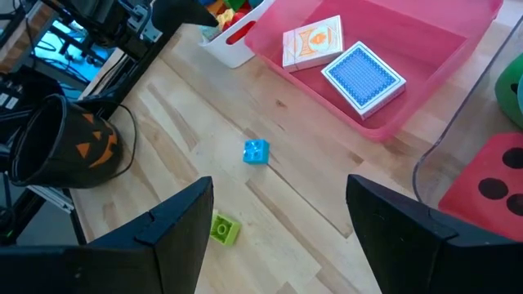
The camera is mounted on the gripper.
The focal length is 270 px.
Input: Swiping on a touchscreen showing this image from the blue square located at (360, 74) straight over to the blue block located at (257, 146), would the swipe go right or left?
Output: left
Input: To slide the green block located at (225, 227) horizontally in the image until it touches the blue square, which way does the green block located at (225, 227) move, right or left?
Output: right
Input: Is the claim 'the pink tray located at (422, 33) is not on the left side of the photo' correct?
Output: yes
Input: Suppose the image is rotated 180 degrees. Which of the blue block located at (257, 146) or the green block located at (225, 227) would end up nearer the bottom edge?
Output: the blue block
